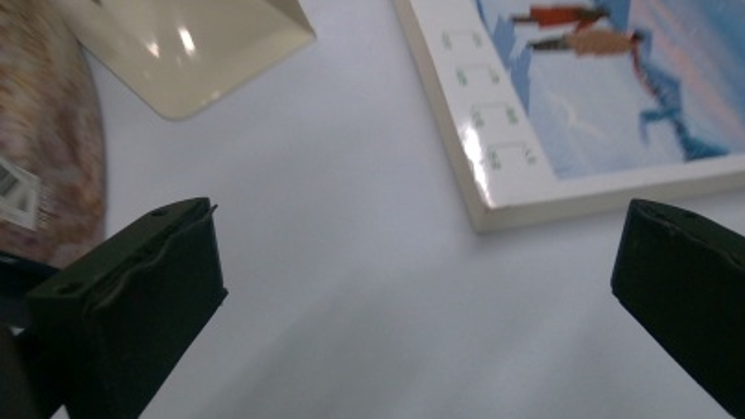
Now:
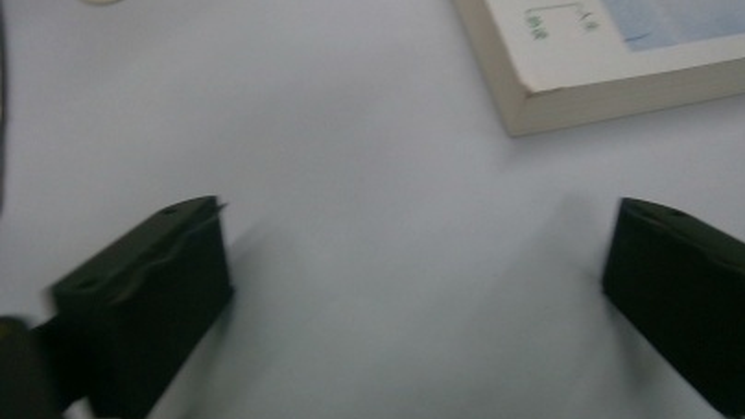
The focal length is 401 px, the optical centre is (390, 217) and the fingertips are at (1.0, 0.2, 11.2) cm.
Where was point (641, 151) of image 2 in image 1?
[573, 247]
